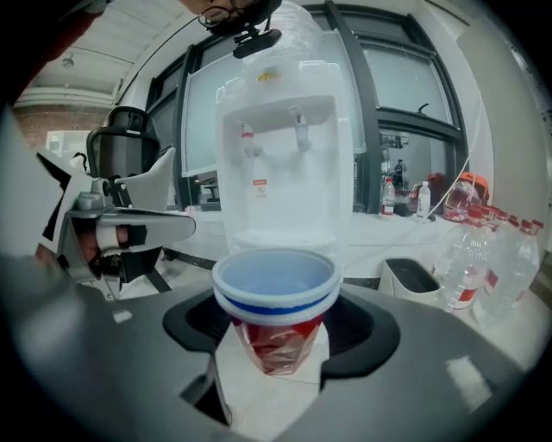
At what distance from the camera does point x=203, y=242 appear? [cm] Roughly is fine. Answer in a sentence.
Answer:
It's about 81 centimetres away.
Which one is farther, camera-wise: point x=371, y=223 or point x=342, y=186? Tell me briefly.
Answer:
point x=371, y=223
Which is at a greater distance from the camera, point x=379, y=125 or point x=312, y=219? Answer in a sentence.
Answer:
Point x=379, y=125 is the more distant one.
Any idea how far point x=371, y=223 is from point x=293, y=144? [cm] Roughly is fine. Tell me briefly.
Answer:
Around 62 centimetres, point to point.
